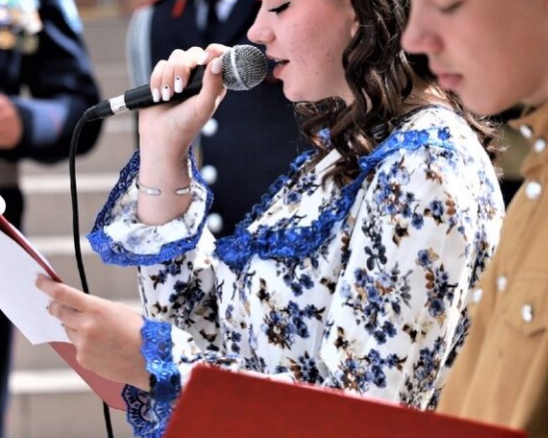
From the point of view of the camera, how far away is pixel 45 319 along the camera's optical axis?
4480 millimetres

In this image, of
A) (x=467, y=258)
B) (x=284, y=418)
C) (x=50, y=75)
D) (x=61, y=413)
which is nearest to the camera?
(x=284, y=418)

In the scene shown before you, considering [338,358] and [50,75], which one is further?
[50,75]

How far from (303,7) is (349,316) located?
58cm

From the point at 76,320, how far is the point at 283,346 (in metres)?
0.28

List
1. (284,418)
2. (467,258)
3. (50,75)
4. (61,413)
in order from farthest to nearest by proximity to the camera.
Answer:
(61,413) > (50,75) > (467,258) > (284,418)

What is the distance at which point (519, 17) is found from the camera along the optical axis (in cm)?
304

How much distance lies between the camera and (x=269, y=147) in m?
7.18

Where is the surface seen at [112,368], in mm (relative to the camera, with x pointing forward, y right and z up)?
(4188, -207, -192)

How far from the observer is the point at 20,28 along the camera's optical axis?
8.06 meters

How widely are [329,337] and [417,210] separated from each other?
200 mm

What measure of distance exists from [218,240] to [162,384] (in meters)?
0.76

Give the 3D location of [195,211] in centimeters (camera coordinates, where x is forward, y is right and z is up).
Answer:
(479, -12, 1)

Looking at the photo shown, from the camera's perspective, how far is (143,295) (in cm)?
480

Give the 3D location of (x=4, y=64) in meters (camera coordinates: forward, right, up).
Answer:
(8.06, -0.67, 0.38)

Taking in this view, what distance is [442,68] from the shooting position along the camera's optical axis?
317cm

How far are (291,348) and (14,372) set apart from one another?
22.2ft

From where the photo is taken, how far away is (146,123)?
15.7 ft

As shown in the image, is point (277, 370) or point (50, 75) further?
point (50, 75)

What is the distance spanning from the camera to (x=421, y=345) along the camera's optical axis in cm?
404

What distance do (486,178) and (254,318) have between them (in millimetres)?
392

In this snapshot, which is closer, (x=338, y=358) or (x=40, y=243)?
(x=338, y=358)

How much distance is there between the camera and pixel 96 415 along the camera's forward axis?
34.7 feet
